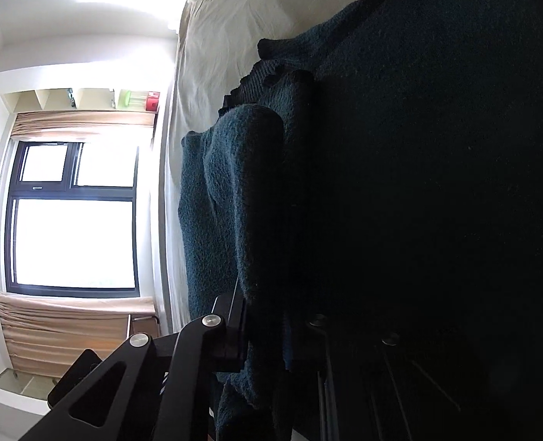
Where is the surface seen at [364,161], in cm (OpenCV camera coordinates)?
(4.5, -2.8, 10.7)

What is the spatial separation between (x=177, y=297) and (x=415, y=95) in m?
0.541

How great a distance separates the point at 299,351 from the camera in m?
0.072

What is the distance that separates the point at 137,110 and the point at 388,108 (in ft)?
7.219

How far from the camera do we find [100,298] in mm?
1474

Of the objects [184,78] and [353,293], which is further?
[184,78]

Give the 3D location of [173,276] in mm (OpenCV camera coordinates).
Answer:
(-223, 130, 504)

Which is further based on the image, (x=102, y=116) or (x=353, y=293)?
(x=102, y=116)

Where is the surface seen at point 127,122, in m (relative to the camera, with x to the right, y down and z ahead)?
(-1.231, -0.829, 1.631)

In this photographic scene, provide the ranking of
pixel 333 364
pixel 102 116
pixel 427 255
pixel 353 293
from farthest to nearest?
pixel 102 116 → pixel 353 293 → pixel 427 255 → pixel 333 364

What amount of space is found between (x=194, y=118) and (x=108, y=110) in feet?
6.042

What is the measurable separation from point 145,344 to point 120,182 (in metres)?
2.137

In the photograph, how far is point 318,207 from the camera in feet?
0.436

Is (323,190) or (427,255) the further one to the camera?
(323,190)

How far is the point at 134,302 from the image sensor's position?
62.35 inches

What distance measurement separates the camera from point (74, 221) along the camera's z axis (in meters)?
1.462

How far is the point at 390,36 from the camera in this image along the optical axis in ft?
0.269

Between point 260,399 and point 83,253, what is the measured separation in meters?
2.042

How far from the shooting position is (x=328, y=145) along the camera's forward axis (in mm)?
125

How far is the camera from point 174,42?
4.390ft

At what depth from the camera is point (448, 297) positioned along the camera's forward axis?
0.254 ft

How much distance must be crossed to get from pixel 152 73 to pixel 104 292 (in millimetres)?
1755

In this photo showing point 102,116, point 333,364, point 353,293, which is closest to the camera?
point 333,364
